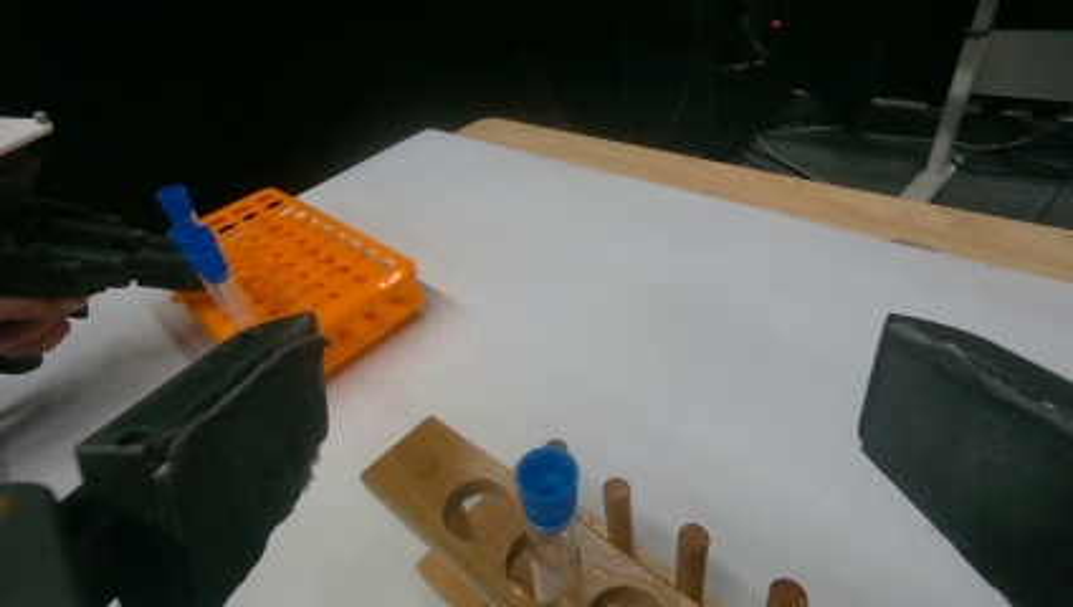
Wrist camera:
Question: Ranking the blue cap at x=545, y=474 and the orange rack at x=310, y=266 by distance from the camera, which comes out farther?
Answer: orange rack

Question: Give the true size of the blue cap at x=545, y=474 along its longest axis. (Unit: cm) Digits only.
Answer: 2.1

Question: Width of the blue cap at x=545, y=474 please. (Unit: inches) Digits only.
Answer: 0.6

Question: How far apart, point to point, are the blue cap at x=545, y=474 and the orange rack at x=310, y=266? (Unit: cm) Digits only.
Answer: 30.8

